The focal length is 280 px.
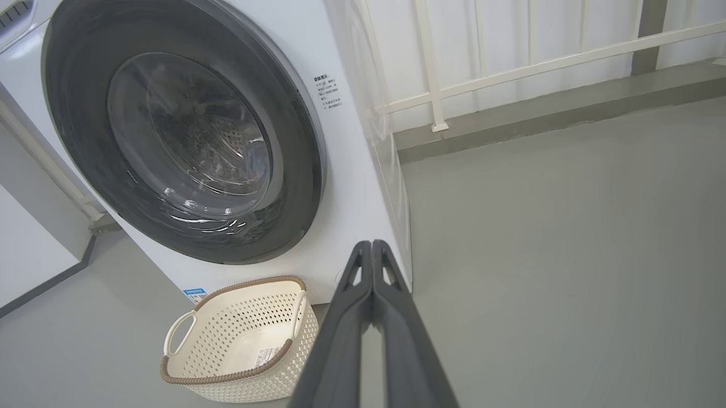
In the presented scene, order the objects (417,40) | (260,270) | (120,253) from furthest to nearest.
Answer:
(120,253), (417,40), (260,270)

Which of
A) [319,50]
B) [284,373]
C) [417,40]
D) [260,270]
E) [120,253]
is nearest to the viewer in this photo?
[319,50]

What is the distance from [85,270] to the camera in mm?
1339

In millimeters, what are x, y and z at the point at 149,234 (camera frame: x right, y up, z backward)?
(-412, -58, -534)

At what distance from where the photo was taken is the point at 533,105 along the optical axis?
1161 millimetres

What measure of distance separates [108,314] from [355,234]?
1.022 metres

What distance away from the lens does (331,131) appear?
412mm

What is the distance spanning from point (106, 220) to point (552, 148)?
2287 mm

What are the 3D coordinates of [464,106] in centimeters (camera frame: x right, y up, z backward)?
(45.9, 43.6, -122.9)

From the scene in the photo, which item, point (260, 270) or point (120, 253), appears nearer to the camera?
point (260, 270)

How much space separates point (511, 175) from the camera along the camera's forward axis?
911 millimetres

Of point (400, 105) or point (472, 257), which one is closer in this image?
point (472, 257)

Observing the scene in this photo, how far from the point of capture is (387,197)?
49.7 cm

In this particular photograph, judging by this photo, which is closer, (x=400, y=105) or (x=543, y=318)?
(x=543, y=318)

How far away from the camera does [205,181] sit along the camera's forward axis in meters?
0.567

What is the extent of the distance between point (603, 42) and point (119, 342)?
6.411 ft

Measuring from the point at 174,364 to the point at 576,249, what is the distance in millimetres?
846

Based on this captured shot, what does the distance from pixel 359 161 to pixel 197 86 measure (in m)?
0.299

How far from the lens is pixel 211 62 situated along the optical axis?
1.167ft

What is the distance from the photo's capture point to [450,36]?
3.442ft

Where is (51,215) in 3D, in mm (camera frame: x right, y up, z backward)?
(-1581, -56, -1351)

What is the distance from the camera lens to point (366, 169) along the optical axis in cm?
43.9

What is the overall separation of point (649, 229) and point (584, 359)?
364mm
